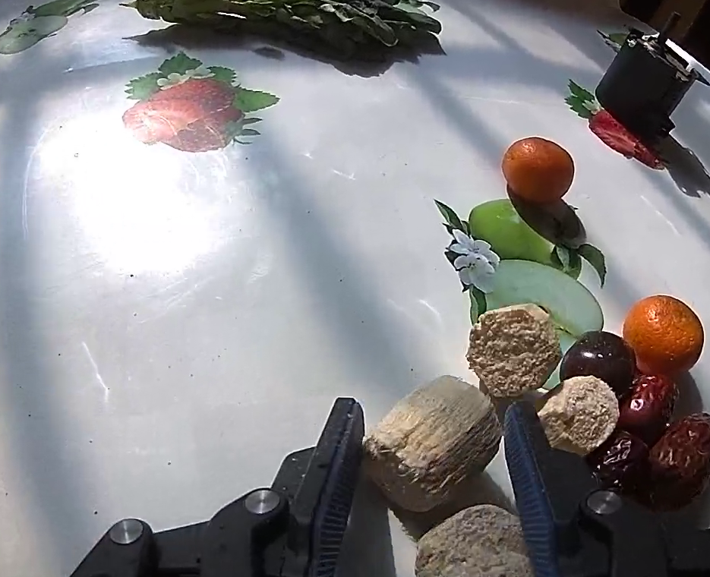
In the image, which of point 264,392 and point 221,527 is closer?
point 221,527

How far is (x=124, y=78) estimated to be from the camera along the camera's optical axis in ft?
0.665

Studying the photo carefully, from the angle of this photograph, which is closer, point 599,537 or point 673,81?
point 599,537

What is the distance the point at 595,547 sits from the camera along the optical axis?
63 mm

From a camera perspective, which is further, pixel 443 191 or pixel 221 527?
pixel 443 191

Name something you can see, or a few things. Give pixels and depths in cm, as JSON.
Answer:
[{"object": "round fruit-print table", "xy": [134, 234], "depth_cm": 15.1}, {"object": "black box", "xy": [643, 83], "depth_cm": 24.0}, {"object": "dates", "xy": [684, 449], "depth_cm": 11.2}]

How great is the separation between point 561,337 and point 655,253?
0.088 m

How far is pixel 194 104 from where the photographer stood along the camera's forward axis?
19.7cm

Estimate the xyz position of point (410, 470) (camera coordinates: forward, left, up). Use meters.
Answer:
(0.104, -0.012, -0.043)

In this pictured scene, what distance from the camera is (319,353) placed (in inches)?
5.43

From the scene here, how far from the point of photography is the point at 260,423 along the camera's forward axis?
0.123 m

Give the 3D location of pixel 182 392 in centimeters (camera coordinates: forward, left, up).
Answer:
(12.4, 5.0, -2.9)

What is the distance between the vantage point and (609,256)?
185 mm

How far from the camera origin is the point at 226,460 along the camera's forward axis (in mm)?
115

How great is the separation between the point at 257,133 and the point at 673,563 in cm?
19.9

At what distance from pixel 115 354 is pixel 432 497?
3.86 inches

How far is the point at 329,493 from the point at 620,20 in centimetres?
56.1

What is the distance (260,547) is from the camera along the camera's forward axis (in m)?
0.070
